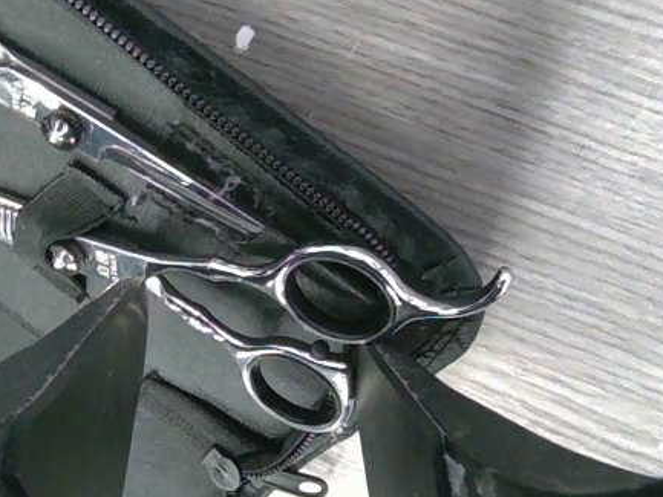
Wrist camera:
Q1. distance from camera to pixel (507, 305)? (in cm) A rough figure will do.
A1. 15 centimeters

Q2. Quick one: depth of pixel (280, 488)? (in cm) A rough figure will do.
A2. 17 centimeters

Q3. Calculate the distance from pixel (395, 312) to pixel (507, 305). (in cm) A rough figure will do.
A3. 3 centimeters

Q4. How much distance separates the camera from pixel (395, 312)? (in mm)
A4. 137 millimeters

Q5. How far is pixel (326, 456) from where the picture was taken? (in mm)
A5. 194 millimeters

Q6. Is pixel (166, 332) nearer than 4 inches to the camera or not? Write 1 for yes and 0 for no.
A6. 0

